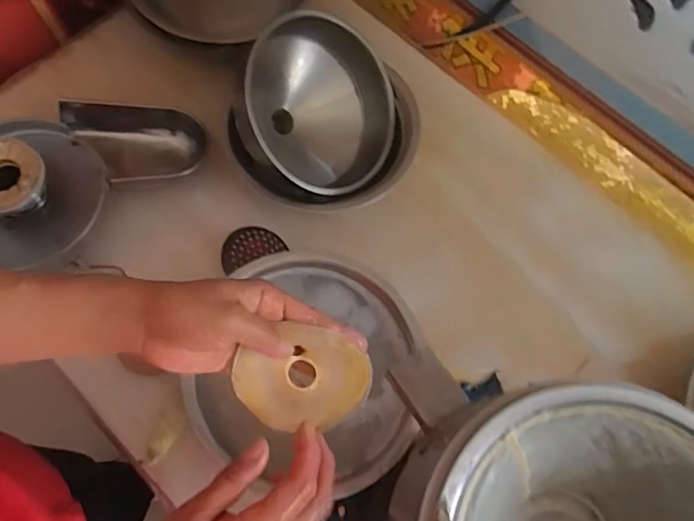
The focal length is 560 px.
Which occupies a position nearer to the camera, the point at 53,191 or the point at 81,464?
the point at 53,191

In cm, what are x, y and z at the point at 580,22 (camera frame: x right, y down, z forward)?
(32.9, -33.9, 81.7)

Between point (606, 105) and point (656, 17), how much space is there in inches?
6.45

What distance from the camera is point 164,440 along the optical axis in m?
0.71

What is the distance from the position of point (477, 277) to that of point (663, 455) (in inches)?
22.24

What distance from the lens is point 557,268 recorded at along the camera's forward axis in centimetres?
91.7

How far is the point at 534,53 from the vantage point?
0.91 meters

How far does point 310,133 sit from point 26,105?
0.49m

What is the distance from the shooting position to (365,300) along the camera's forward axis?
0.78 meters

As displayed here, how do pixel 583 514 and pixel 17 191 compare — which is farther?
pixel 17 191

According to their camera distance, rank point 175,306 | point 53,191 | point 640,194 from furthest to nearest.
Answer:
1. point 640,194
2. point 53,191
3. point 175,306

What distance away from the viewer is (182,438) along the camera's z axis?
71.2 cm

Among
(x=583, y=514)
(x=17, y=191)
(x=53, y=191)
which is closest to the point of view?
(x=583, y=514)

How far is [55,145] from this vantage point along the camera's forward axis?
826 mm

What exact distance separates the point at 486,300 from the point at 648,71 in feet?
1.31

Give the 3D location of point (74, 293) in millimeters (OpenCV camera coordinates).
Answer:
(-171, 21, 341)

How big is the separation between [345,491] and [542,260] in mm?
490

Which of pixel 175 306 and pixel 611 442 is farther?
pixel 611 442

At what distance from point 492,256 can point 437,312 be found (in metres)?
0.14

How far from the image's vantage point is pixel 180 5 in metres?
0.92

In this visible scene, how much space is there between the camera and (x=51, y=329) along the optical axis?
13.71 inches

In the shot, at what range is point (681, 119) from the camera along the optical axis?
32.27 inches

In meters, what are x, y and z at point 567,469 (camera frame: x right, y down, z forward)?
(0.155, 0.148, 0.410)
